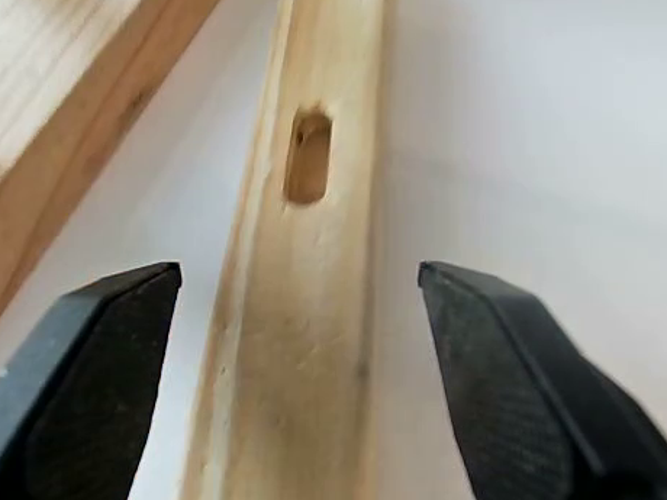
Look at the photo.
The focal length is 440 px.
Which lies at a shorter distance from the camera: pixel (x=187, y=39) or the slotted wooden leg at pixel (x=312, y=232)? the slotted wooden leg at pixel (x=312, y=232)
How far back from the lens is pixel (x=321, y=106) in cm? ~12.0 cm
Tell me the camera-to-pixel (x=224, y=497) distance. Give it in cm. ~8.1 cm
